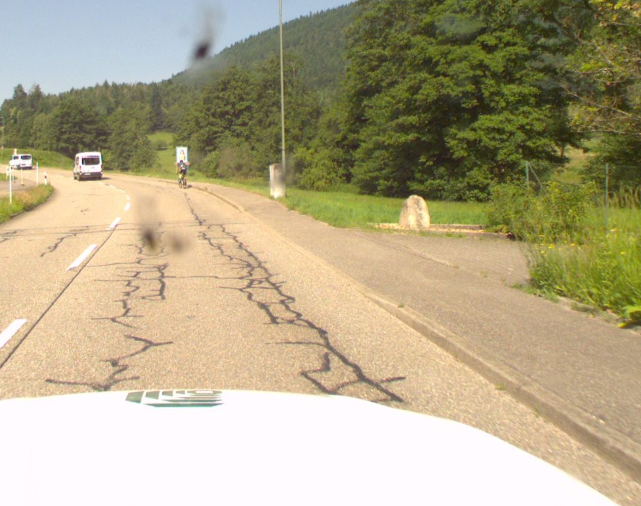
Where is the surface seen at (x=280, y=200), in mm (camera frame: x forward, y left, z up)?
(19543, 1370, 1655)

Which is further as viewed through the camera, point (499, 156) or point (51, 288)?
point (499, 156)

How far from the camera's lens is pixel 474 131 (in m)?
42.5

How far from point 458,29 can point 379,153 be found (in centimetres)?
1272

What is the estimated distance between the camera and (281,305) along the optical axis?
636 centimetres

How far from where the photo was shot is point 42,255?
32.4 ft

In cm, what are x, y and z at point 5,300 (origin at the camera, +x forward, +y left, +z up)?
(637, 364, -61)

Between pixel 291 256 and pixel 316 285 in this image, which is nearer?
pixel 316 285

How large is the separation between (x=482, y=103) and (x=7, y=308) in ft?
146

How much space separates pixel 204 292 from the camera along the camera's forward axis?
687 centimetres

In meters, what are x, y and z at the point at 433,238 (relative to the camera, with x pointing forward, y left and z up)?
(12.09, -1.96, 0.31)

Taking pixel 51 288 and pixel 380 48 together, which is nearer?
pixel 51 288

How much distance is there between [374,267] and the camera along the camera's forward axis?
331 inches

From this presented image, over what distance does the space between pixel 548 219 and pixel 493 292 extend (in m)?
1.25

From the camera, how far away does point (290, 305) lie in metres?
6.42

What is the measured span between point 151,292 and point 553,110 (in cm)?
4168

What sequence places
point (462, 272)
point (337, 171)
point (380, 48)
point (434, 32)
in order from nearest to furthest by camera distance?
point (462, 272), point (434, 32), point (380, 48), point (337, 171)

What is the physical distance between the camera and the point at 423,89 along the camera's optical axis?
4217cm

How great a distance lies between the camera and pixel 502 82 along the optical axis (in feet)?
139

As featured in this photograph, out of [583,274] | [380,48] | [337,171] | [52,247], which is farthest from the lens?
[337,171]

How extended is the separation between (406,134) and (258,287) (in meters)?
39.2

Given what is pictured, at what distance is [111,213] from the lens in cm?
1793

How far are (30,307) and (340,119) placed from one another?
55.1 metres
